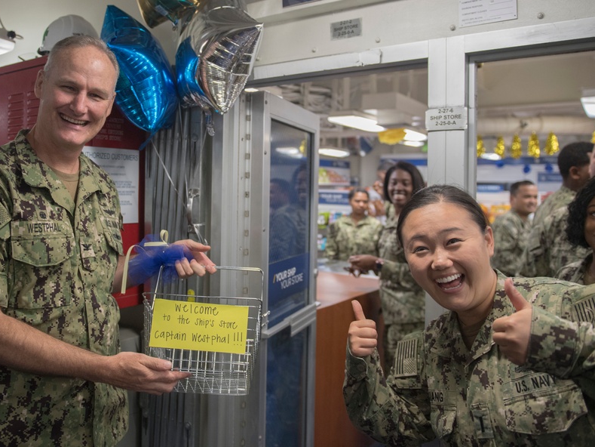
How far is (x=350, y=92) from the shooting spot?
7139 mm

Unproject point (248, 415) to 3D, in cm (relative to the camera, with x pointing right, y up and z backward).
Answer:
(-24, -92, -241)

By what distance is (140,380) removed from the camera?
140 cm

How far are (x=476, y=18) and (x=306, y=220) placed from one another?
1.47 m

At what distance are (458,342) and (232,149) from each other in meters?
1.36

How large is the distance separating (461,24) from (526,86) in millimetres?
6006

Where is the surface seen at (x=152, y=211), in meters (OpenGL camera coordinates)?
(-0.72, 0.06, -2.47)

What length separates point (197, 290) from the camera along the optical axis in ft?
7.74

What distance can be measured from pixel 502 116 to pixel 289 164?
6397mm

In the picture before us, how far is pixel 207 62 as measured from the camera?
1912 millimetres

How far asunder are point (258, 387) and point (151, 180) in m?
1.13

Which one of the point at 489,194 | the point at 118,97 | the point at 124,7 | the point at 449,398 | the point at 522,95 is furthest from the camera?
the point at 489,194

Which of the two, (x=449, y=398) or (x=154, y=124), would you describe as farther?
(x=154, y=124)

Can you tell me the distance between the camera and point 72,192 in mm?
1693

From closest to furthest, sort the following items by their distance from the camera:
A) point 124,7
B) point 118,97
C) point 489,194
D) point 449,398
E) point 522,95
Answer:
point 449,398 < point 118,97 < point 124,7 < point 522,95 < point 489,194

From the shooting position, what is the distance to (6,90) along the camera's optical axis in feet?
7.63

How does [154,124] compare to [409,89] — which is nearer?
[154,124]

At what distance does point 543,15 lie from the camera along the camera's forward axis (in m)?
1.79

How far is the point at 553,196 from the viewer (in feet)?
12.2

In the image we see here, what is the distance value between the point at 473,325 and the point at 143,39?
5.47 ft

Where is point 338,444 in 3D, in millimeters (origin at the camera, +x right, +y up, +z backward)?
(273, -1469, -3386)

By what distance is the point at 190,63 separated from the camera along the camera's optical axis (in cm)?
199
